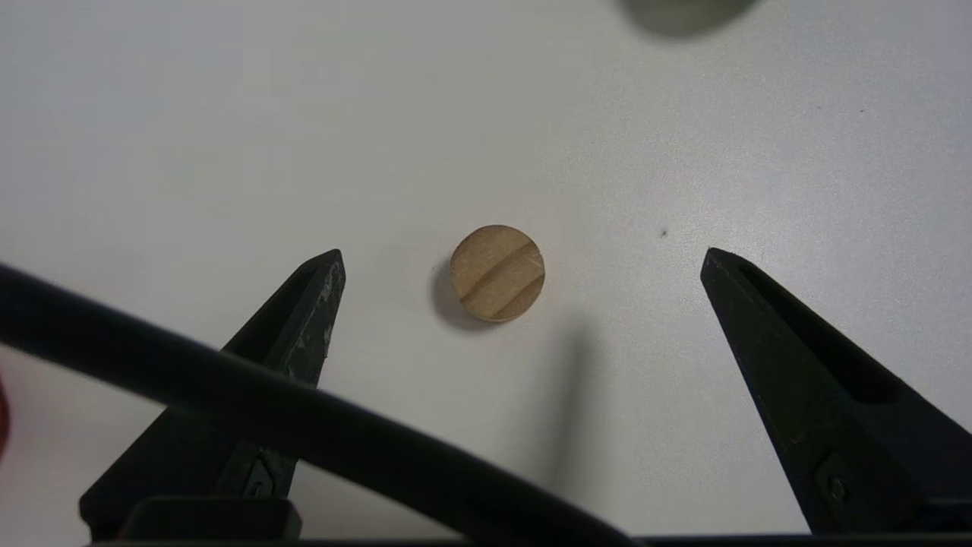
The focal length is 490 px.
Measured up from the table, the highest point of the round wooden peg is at 0.023 m.
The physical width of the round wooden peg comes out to 0.031 m.
